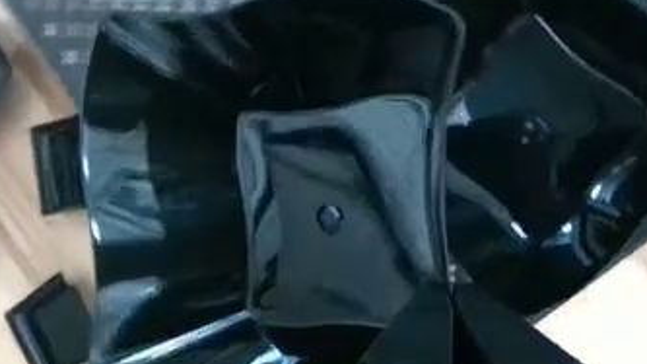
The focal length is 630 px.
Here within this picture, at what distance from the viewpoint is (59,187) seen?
448mm

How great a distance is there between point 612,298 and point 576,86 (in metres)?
0.167

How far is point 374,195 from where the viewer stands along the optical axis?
4.89 inches

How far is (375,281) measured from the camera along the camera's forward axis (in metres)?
0.124

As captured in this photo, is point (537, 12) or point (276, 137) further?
point (537, 12)

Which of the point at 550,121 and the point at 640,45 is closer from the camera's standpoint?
the point at 640,45

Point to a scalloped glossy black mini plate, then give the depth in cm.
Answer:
[267, 199], 13.5 cm

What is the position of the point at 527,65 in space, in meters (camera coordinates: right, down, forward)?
(0.066, -0.038, 0.199)

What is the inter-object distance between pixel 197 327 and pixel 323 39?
0.069 meters

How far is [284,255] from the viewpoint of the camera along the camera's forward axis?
134 mm

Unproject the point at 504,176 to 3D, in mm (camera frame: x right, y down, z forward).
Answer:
(61, -2, 206)

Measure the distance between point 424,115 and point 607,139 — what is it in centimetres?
9.8

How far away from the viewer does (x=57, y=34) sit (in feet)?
0.926

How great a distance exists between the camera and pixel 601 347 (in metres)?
0.315

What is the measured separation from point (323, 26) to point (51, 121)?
1.264ft

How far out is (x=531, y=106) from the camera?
201 mm

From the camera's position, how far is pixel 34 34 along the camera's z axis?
11.34 inches
